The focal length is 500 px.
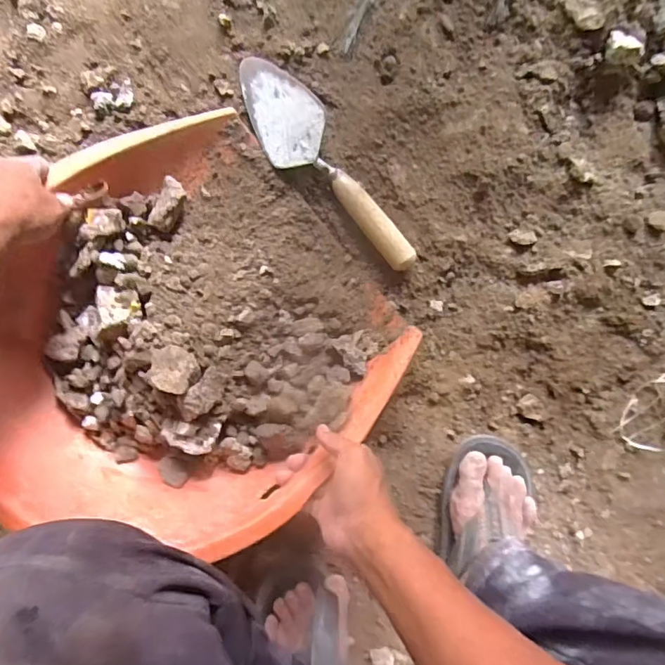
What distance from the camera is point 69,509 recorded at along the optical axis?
0.483 meters

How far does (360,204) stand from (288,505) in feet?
1.104

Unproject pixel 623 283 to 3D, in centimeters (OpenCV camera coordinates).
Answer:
(34.7, -5.8, 59.6)

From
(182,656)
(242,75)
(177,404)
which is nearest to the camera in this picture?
(182,656)

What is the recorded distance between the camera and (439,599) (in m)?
0.359

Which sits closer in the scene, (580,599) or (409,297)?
(580,599)

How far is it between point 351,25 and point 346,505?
20.23 inches

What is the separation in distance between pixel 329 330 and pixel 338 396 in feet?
0.274

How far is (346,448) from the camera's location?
0.456 m

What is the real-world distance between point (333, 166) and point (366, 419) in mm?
289

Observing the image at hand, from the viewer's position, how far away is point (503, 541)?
0.534 meters

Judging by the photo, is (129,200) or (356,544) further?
(129,200)

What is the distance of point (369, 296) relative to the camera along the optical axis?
590mm

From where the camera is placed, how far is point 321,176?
0.573 m

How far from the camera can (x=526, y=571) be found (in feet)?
1.685

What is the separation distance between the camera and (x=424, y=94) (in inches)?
22.27

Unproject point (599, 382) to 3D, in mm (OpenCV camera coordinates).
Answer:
(326, 61, 609)

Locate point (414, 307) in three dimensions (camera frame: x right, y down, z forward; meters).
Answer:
(0.099, -0.030, 0.600)

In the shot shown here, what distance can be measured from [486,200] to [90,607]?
0.539 m

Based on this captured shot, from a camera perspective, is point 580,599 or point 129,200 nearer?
point 580,599

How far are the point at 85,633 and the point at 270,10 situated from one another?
0.612 meters

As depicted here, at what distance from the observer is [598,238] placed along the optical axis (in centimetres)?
58.9

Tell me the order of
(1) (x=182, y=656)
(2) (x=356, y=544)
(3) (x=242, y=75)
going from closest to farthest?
(1) (x=182, y=656) → (2) (x=356, y=544) → (3) (x=242, y=75)
